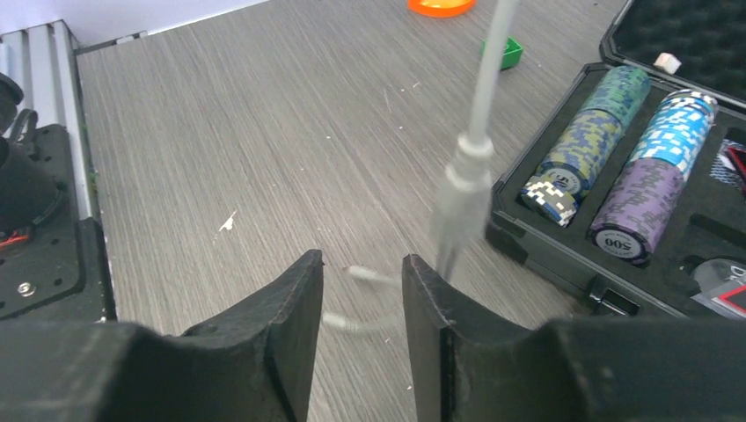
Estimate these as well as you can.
For alignment with the small green block at pixel 514,50, the direction of travel is right.
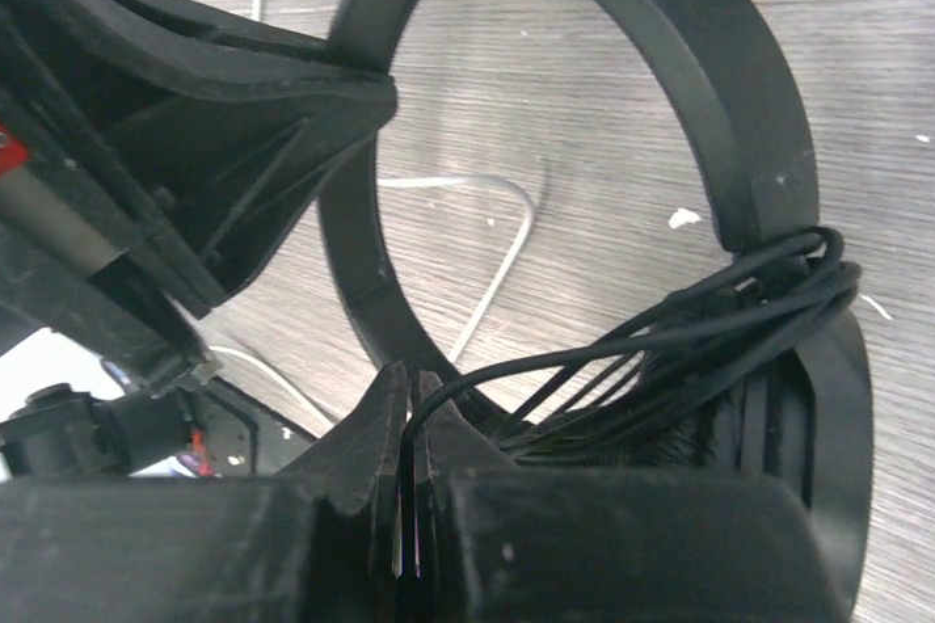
For alignment with the slim black on-ear headphones at pixel 783,425, the direction of travel is right.
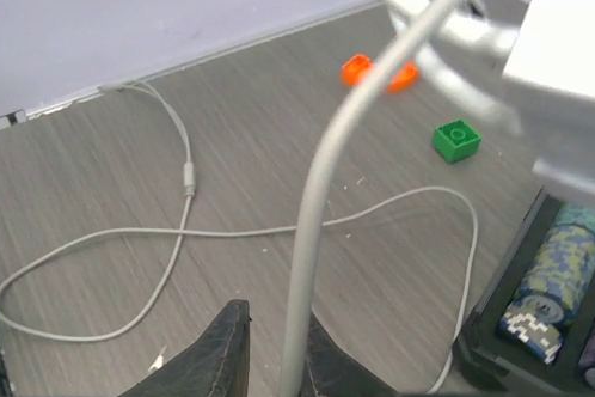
For alignment with the green block at pixel 455,139, the direction of travel is right.
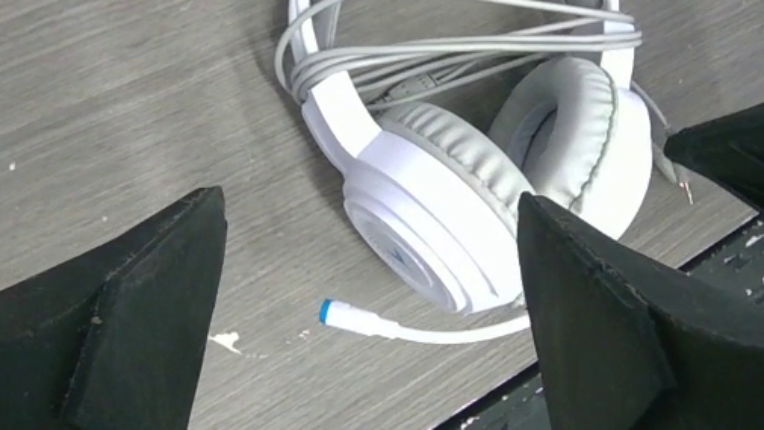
For alignment with the headphones at pixel 439,179, the direction of travel is right.
